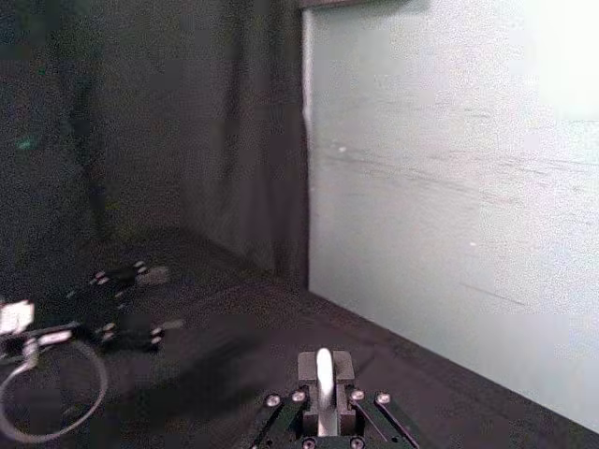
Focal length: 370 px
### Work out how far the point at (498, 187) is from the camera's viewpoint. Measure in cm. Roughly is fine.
65

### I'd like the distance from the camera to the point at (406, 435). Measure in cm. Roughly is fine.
12

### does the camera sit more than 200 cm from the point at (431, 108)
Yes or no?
no

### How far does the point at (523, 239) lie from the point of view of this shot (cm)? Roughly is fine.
64

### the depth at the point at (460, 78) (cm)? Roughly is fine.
64

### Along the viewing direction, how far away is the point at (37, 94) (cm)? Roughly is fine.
62

